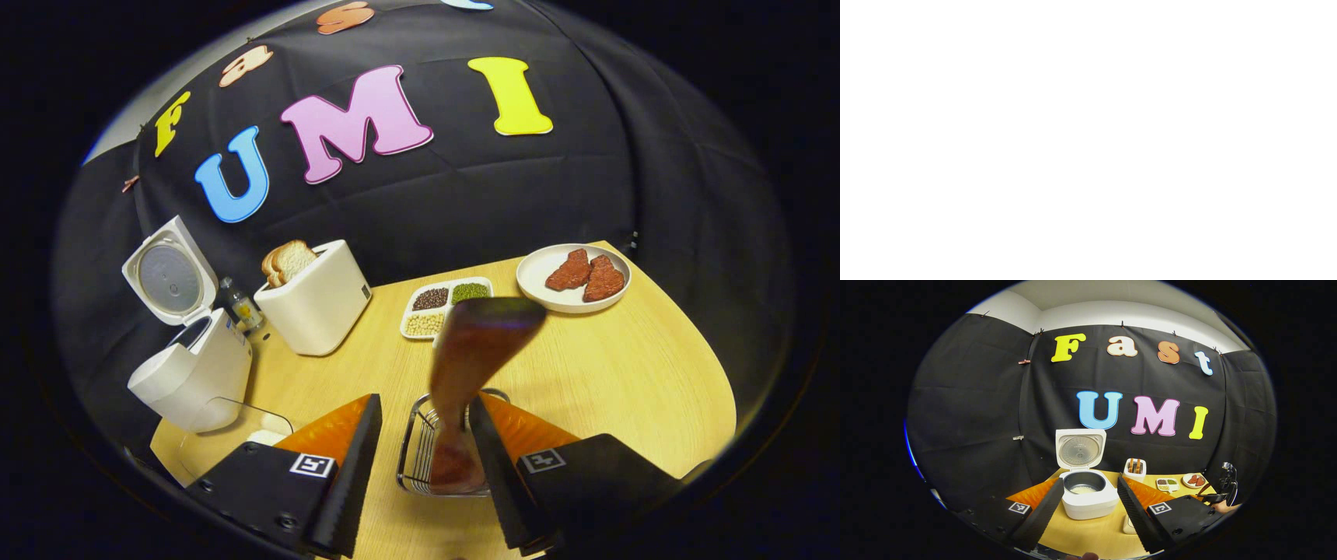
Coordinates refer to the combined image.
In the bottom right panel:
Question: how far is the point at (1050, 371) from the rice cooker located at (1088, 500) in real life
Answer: 101.4 cm

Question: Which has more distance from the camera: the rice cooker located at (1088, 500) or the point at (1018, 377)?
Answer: the point at (1018, 377)

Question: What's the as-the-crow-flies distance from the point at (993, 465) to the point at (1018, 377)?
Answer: 83.9 cm

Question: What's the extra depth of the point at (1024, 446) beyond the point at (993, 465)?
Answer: 31.6 cm

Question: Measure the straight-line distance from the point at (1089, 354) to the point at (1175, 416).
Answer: 84.6 cm

